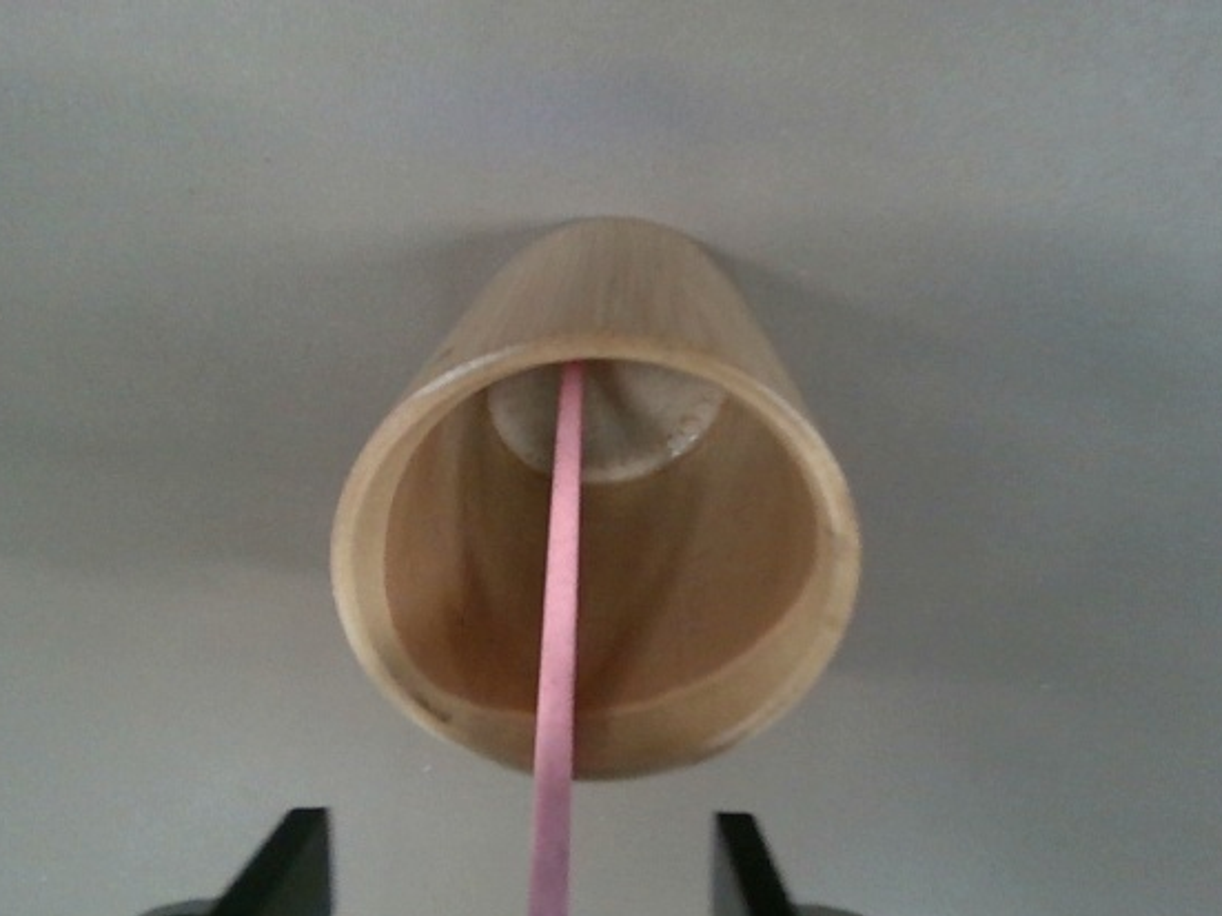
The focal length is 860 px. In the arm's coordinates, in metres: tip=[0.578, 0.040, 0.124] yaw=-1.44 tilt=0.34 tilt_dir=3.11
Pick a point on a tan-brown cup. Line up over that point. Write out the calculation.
Tan-brown cup: pixel (595, 582)
Spot straight below the gripper: (568, 549)
Error right in the image ≈ 0.011 m
Error up in the image ≈ 0.027 m (as if seen from straight overhead; perspective puts the point's pixel below the landing spot)
Image right, in the arm's axes = (cos(yaw), sin(yaw)) = (cos(-1.44), sin(-1.44)) = (0.130, -0.991)
Image up, in the arm's axes = (-sin(yaw), cos(yaw)) = (0.991, 0.130)
Move = error right · image right + error up · image up = 0.011 · (0.130, -0.991) + 0.027 · (0.991, 0.130) = (0.028, -0.007) m
Target = tip + move = (0.578, 0.040) + (0.028, -0.007) = (0.606, 0.033) m
Length of the move = √(0.028² + (-0.007)²) = 0.029 m
Lined up before moving (within 0.02 m)? 0.029 ≥ 0.02, so no
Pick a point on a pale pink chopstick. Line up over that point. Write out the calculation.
Pale pink chopstick: pixel (562, 666)
Spot straight below the gripper: (568, 549)
Error right in the image ≈ 0.007 m
Error up in the image ≈ 0.034 m (as if seen from straight overhead; perspective puts the point's pixel below the landing spot)
Image right, in the arm's axes = (cos(yaw), sin(yaw)) = (cos(-1.44), sin(-1.44)) = (0.130, -0.991)
Image up, in the arm's axes = (-sin(yaw), cos(yaw)) = (0.991, 0.130)
Move = error right · image right + error up · image up = 0.007 · (0.130, -0.991) + 0.034 · (0.991, 0.130) = (0.035, -0.003) m
Target = tip + move = (0.578, 0.040) + (0.035, -0.003) = (0.613, 0.037) m
Length of the move = √(0.035² + (-0.003)²) = 0.035 m
Lined up before moving (within 0.02 m)? 0.035 ≥ 0.02, so no
